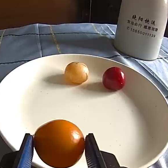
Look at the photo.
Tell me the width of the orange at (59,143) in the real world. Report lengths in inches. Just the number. 1.3
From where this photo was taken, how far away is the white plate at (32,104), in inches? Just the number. 10.3
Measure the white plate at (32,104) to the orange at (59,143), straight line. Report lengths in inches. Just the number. 6.2
